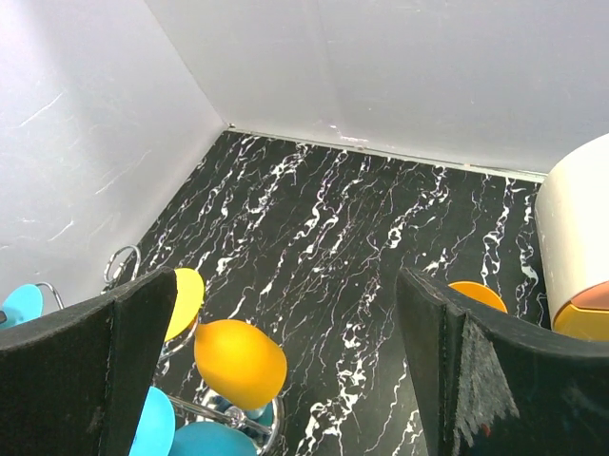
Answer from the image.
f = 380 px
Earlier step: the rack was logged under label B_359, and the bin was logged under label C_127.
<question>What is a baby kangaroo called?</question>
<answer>A joey</answer>
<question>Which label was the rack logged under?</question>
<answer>The rack was logged under label B_359.</answer>
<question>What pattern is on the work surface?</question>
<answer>It is black with rows of irregular white flecks.</answer>
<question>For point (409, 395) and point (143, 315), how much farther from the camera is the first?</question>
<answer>About 41.0 cm</answer>
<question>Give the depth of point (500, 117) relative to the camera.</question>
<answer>About 61.4 cm</answer>
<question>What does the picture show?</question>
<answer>Two dark gripper fingers reach over a black and white speckled surface with yellow, orange and blue objects, a metal wire rack and a rounded white object, in front of pale walls.</answer>
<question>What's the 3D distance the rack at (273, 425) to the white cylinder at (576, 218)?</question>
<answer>About 47.0 cm</answer>
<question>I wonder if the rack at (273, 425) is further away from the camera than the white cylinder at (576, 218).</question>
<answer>Yes</answer>
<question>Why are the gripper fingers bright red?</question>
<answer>They aren't red; they're dark grey or black.</answer>
